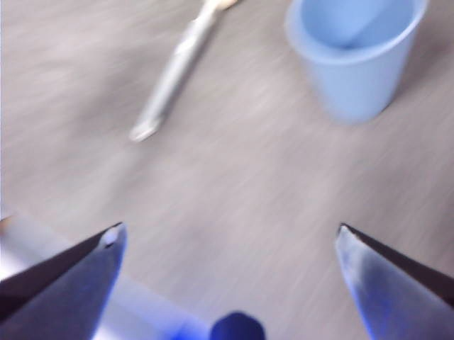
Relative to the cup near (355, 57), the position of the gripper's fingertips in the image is lower.
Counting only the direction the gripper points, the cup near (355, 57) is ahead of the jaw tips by 9.2 cm.
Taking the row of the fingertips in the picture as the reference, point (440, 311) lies below it.
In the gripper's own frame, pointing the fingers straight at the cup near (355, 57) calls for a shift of 7.5 cm right and 6.5 cm up.
